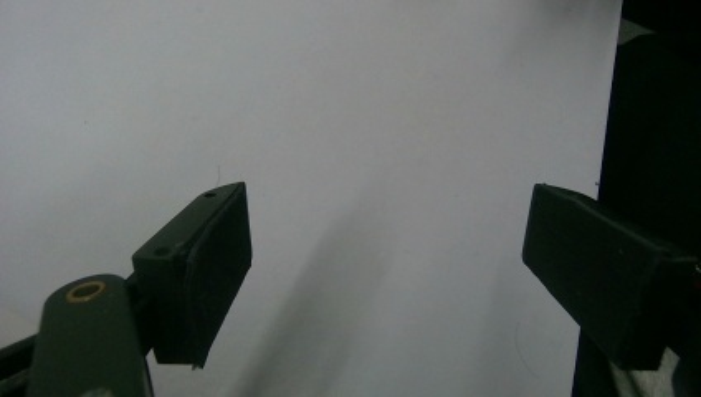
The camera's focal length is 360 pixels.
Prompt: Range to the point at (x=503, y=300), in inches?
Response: 6.2in.

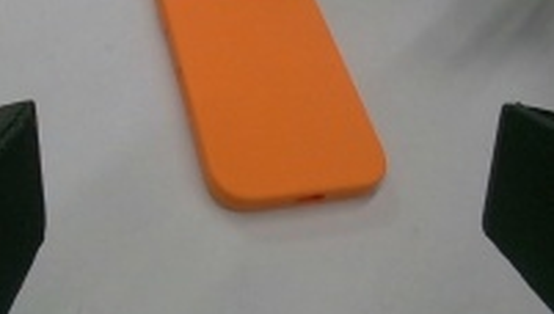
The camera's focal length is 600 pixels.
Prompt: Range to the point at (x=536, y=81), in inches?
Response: 12.7in.

